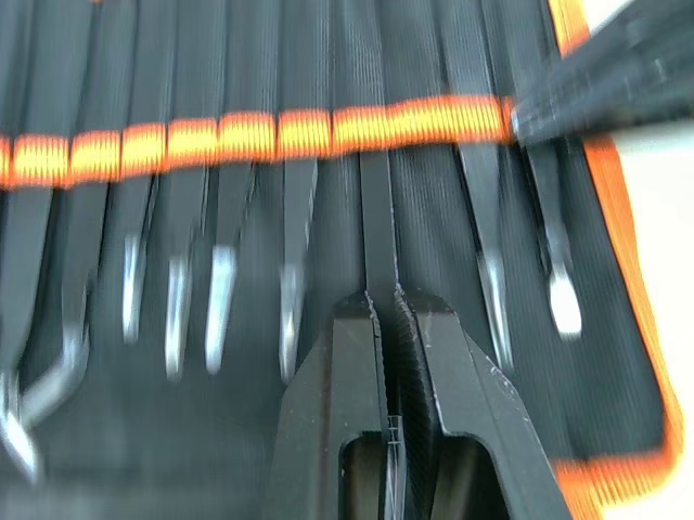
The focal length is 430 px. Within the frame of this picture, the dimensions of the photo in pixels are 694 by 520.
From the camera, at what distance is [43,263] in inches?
4.31

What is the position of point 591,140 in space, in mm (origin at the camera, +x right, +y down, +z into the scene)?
(60, -29, 104)

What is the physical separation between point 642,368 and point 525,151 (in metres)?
0.055

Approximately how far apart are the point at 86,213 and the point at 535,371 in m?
0.116

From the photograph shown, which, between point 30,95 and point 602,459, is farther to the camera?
point 30,95

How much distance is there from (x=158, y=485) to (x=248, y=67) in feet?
0.353

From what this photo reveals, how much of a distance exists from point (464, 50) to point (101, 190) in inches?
4.04

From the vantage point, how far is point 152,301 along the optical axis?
0.346 ft

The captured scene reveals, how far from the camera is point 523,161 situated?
0.105 meters

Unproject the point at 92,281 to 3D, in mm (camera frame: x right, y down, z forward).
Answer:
(-64, 6, 107)

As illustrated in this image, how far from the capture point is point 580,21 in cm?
11.3

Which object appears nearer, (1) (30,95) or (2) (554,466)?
(2) (554,466)

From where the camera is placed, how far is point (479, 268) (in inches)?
3.97

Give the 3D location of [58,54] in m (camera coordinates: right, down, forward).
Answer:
(-0.089, -0.063, 0.131)

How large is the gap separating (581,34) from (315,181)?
0.080 m

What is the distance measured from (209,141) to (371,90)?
0.044 meters

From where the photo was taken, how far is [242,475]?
99mm

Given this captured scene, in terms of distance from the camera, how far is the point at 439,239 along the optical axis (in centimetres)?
10.4

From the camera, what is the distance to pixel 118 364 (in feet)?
0.340

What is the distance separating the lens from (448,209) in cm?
10.5

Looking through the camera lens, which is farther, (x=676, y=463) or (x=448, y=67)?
(x=448, y=67)
